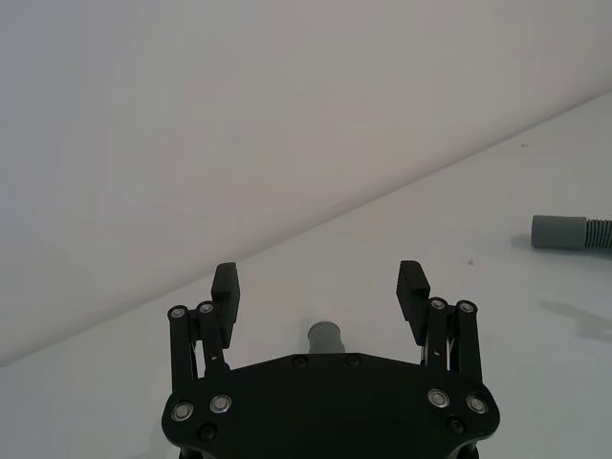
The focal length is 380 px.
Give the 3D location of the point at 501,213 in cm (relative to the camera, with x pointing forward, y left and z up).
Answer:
(41.6, -21.8, 1.9)

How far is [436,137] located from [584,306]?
0.31 m

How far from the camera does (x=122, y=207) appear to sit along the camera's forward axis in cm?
38.9

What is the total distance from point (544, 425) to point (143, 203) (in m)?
0.39

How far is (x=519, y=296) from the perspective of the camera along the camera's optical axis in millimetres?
305

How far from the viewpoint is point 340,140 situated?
0.47 m

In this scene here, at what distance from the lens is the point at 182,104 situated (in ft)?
1.21

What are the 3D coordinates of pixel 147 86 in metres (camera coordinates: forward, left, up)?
(0.348, 0.147, 0.135)

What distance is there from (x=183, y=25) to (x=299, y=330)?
29.2 cm

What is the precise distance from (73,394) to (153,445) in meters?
0.11

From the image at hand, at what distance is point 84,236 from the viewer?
1.260ft

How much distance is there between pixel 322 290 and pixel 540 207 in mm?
264

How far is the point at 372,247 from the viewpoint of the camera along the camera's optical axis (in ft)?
1.33

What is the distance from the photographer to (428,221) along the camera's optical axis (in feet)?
1.39

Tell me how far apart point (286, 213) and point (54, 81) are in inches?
10.65

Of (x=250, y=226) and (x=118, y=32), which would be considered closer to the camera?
(x=118, y=32)

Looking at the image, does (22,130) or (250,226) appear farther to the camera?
(250,226)

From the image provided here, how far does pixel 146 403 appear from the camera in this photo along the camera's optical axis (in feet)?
1.03

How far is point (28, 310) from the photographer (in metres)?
0.38

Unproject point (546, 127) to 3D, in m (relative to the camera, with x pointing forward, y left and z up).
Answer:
(0.621, -0.402, 0.173)
